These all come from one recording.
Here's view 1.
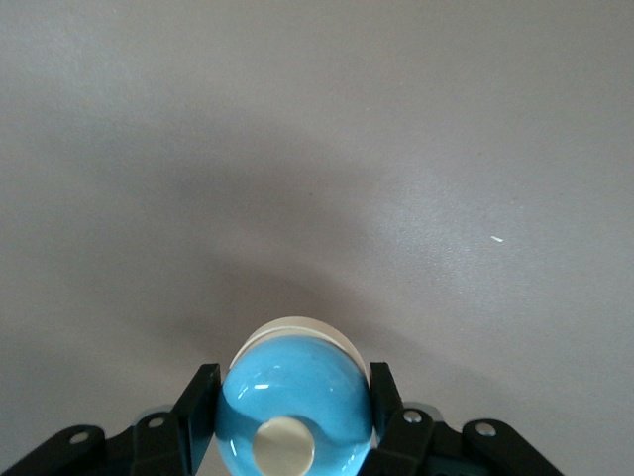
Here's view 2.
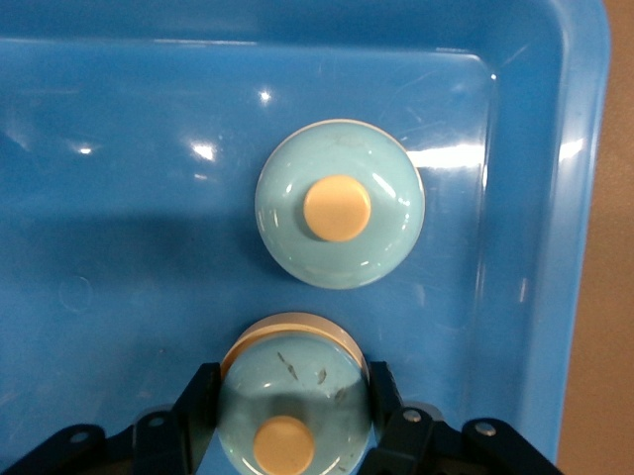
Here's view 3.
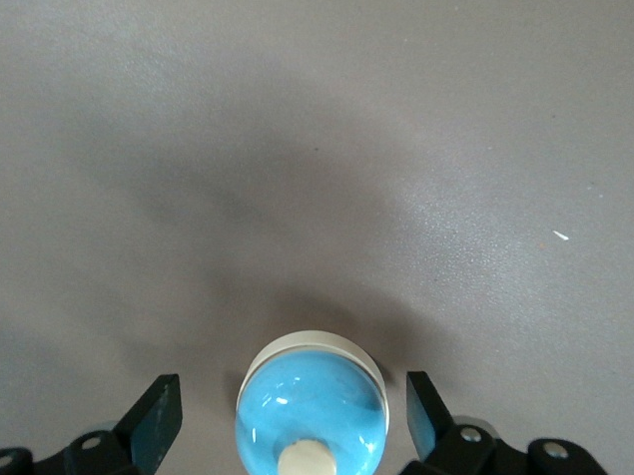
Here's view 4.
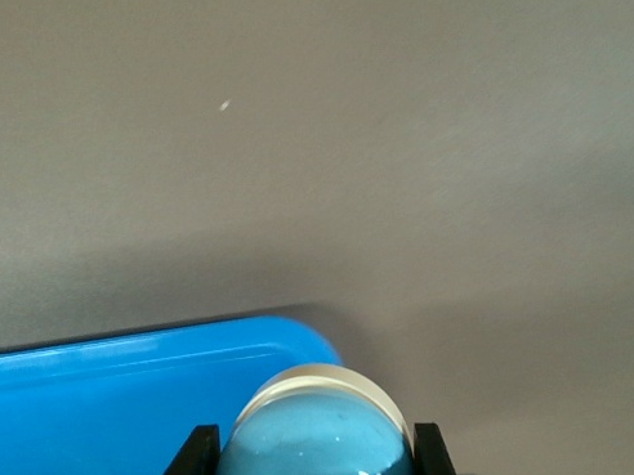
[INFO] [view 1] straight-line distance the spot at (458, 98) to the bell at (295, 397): 17.0 cm.
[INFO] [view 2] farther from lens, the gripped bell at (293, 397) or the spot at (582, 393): The spot at (582, 393).
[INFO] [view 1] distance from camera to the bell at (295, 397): 12.7 cm.
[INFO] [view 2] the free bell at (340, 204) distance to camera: 11.3 cm.
